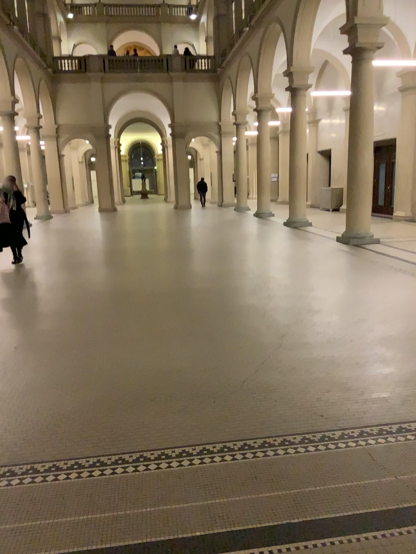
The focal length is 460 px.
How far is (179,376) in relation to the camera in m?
3.73

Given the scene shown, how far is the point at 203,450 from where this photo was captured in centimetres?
271

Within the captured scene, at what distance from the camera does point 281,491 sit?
2.33 m

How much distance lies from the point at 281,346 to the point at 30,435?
2.30m

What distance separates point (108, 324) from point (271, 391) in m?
2.22

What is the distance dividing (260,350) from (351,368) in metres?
0.83

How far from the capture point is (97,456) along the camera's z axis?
267cm

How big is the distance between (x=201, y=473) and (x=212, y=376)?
49.4 inches

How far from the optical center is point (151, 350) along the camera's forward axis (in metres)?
4.27

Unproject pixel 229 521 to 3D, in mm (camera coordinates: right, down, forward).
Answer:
(105, 1168, 2141)

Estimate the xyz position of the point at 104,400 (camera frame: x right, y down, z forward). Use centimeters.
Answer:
(-75, 94, 335)

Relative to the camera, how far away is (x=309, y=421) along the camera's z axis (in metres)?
2.97

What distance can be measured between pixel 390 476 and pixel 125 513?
53.8 inches

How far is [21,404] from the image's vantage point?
3.32 m

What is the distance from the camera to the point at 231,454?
2.66 meters

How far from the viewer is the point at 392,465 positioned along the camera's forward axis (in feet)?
8.18

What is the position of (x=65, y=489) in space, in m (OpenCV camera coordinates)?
(-0.74, 1.14, 2.40)
